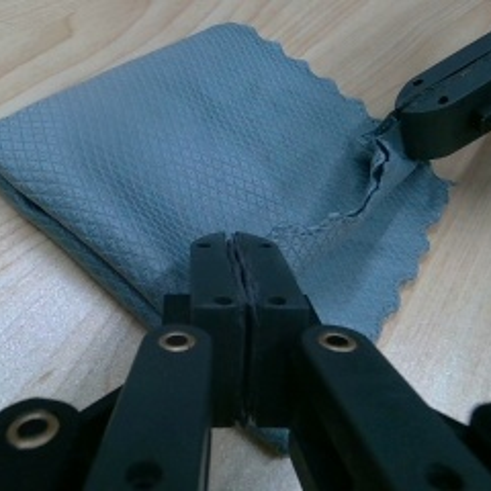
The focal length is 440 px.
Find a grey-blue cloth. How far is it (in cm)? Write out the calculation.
Pixel: (205, 142)
Endpoints: (99, 75), (379, 327)
Apparent size = √((379 - 99)² + (327 - 75)²) = 377 px
Physical size ≈ 11.6 cm
Depth = focal length · physical size / apparent size = 440 · 11.6 / 377 = 13.5 cm
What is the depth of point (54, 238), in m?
0.11
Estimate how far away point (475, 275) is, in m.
0.14
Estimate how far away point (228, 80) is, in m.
0.17
